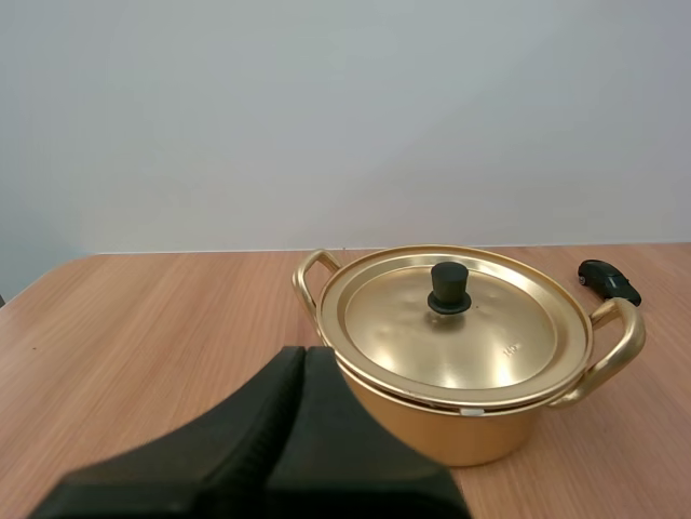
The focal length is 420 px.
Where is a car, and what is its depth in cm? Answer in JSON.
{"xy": [609, 281], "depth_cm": 39.3}
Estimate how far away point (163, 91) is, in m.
0.42
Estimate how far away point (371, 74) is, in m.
0.41
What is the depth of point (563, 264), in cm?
46.4
